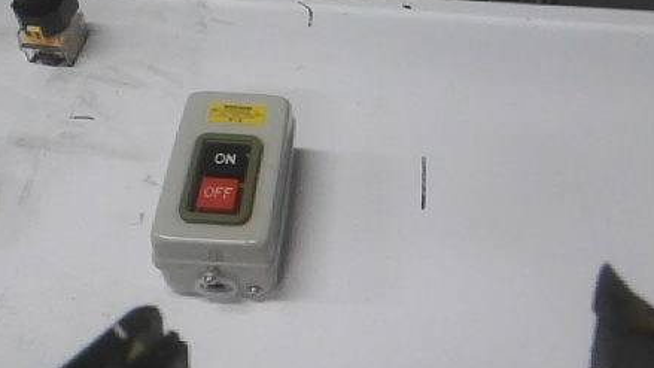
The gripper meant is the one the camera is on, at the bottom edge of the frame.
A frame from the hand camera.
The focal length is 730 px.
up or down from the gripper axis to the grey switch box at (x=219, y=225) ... down
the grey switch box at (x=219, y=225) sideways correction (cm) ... left 7.3
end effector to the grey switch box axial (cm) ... 20.4
